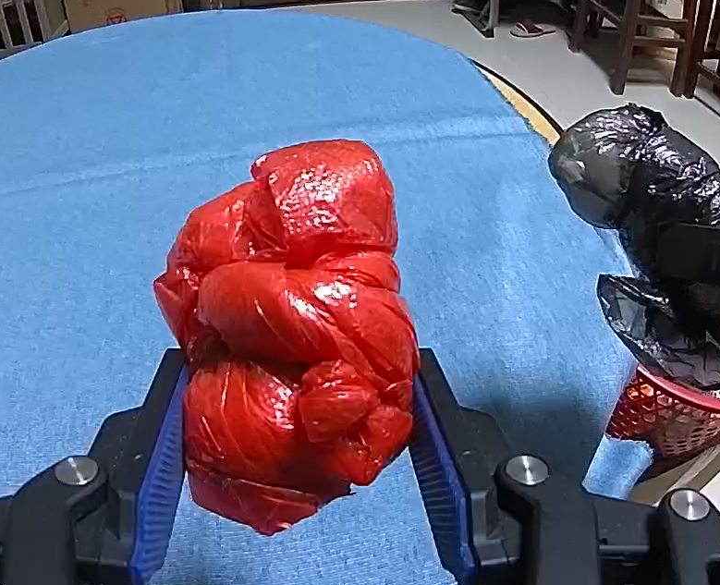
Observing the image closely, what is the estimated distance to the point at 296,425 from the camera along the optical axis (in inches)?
3.77

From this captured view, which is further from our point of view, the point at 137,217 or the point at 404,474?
the point at 137,217

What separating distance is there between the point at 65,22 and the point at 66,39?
5.259 feet

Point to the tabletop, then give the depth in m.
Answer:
[16,232], 0.390 m

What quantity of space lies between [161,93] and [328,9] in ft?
7.240

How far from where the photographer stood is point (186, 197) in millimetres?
423

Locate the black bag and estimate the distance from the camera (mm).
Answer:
(690,187), 179 mm

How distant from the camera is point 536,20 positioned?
7.758 feet

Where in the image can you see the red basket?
[710, 408]

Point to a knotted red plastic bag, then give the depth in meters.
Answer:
(294, 334), 0.094 meters

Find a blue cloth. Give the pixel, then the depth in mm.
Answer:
[108, 103], 540 mm

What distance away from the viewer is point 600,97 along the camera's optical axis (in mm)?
1839

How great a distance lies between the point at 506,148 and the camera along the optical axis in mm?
463

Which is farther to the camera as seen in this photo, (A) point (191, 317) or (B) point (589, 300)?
(B) point (589, 300)

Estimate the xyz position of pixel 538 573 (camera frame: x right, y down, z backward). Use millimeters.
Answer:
(22, 35, -61)

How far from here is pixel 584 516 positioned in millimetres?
70

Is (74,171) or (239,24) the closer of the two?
(74,171)

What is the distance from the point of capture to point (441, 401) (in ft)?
0.323

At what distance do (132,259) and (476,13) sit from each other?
8.145ft

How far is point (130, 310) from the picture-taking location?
0.340 meters

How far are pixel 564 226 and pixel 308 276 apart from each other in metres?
0.336

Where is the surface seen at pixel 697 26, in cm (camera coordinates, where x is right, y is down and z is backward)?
(130.1, -92.4, -167.5)
